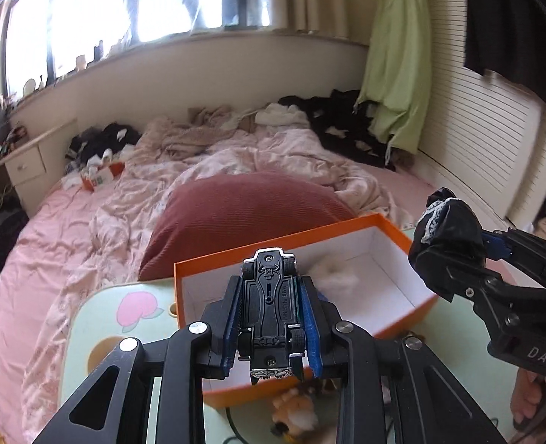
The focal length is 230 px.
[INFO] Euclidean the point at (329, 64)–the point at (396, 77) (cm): 50.4
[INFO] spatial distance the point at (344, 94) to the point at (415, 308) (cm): 125.7
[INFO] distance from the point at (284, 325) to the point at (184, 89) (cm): 131.2
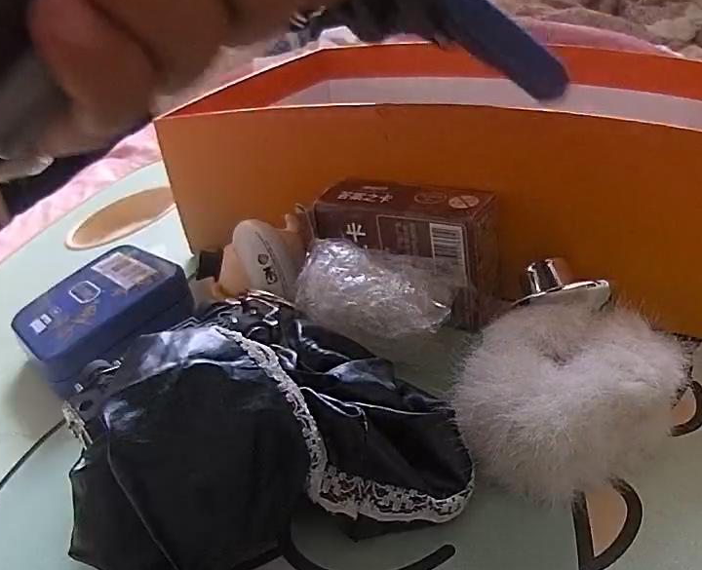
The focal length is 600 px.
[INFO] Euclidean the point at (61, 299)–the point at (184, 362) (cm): 13.3
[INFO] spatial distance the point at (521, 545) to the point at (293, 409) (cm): 5.6
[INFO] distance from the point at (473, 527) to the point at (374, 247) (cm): 9.4
